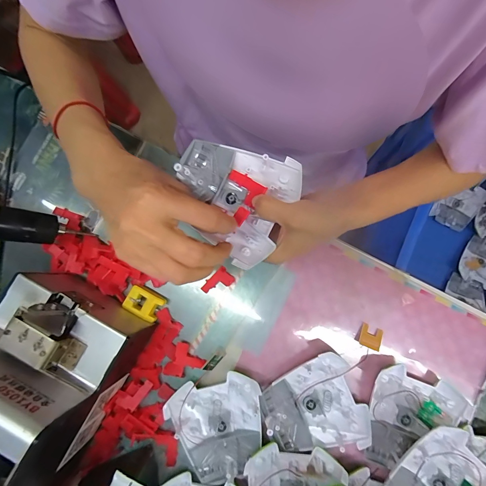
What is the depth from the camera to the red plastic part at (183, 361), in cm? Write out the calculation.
Edges: (185, 342), (166, 375)
Physical size across the line of sight ≈ 4.3 cm
Size in the image = √((185 - 166)² + (375 - 342)²) = 38 px
Focal length ≈ 290 px
Depth = focal length × physical size / size in the image = 290 × 4.3 / 38 = 32.8 cm
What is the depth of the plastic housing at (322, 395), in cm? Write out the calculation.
Edges: (260, 406), (367, 406)
Physical size across the line of sight ≈ 11.6 cm
Size in the image = 367 - 260 = 107 px
Depth = focal length × physical size / size in the image = 290 × 11.6 / 107 = 31.4 cm
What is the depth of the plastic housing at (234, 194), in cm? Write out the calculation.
Edges: (237, 148), (237, 267)
Physical size across the line of sight ≈ 10.6 cm
Size in the image = 267 - 148 = 119 px
Depth = focal length × physical size / size in the image = 290 × 10.6 / 119 = 25.8 cm
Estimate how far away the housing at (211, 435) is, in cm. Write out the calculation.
Edges: (212, 385), (211, 485)
Physical size across the line of sight ≈ 10.9 cm
Size in the image = √((212 - 211)² + (485 - 385)²) = 100 px
Depth = focal length × physical size / size in the image = 290 × 10.9 / 100 = 31.6 cm
